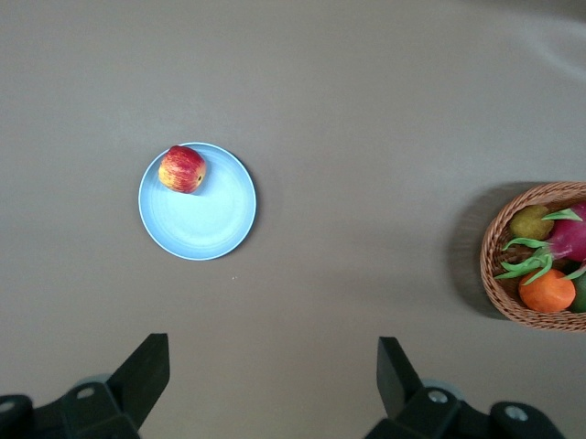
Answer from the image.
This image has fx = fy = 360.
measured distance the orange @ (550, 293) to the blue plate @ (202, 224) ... 57.9 cm
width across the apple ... 6.8 cm
